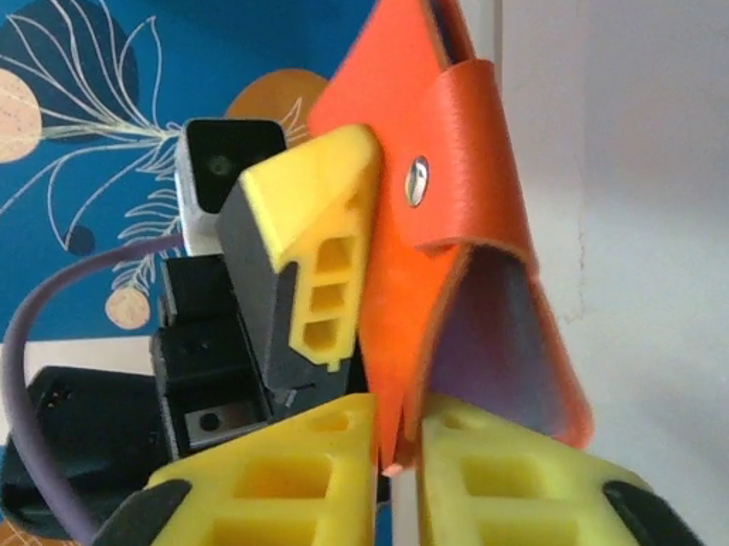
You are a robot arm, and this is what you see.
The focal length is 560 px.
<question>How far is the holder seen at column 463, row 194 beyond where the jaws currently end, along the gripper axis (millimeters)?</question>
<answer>15 millimeters more.</answer>
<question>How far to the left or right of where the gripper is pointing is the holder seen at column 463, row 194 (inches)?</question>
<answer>About 0.4 inches right, I think.</answer>
